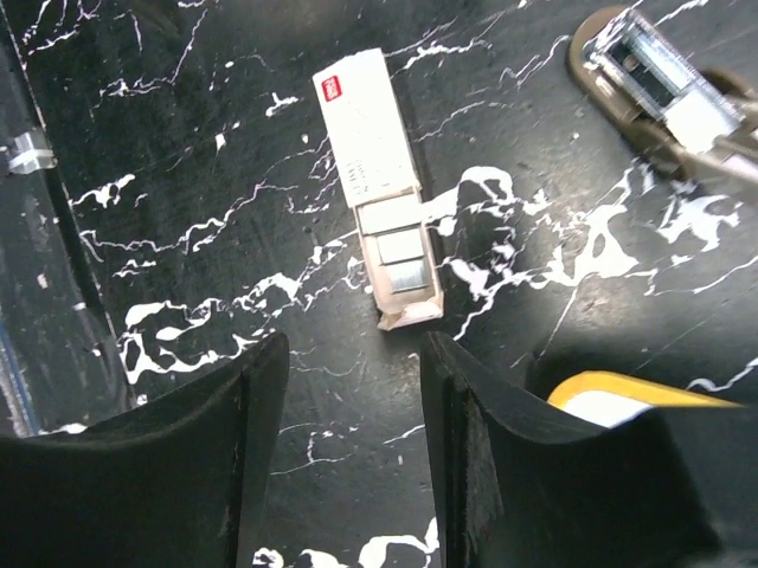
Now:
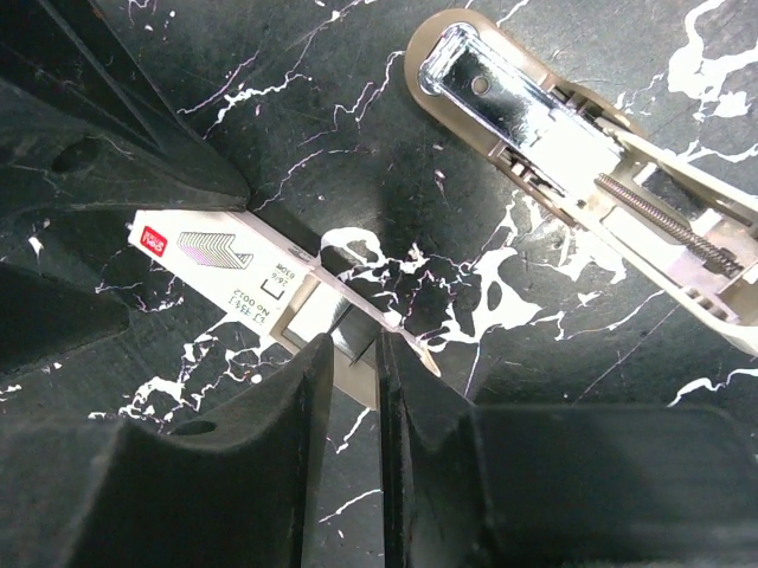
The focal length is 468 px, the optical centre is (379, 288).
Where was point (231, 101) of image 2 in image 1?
[422, 53]
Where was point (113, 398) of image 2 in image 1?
[233, 287]
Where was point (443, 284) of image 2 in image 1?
[557, 228]
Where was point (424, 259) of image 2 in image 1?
[546, 204]
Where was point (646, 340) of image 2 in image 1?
[726, 307]
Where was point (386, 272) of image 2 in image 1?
[511, 210]
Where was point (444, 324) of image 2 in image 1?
[549, 264]
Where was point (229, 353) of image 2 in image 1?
[352, 261]
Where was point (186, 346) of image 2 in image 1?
[317, 248]
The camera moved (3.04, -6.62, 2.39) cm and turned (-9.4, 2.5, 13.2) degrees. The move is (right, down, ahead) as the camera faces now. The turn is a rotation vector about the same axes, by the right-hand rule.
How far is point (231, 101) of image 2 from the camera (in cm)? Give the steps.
In image 1: (422, 53)
Lens distortion: small
Without the rotation = (422, 53) rotated by (9.4, -2.5, -13.2) degrees = (335, -54)
Parallax in y = -54 - 101 = -155 px
Pixels from centre = -54 - 288 = -342 px
Depth = (focal length * move down - pixels from centre * move ahead) / parallax = (468 * (-6.62) - (-342) * 2.39) / (-155) = (-3098.16 - (-817.38)) / (-155) = -2280.78 / (-155) = 14.7 cm
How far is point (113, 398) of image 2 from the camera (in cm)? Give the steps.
In image 1: (233, 287)
Lens distortion: small
Without the rotation = (233, 287) rotated by (9.4, -2.5, -13.2) degrees = (204, 246)
Parallax in y = 246 - 398 = -152 px
Pixels from centre = 246 - 288 = -42 px
Depth = (focal length * move down - pixels from centre * move ahead) / parallax = (468 * (-6.62) - (-42) * 2.39) / (-152) = (-3098.16 - (-100.38)) / (-152) = -2997.78 / (-152) = 19.7 cm
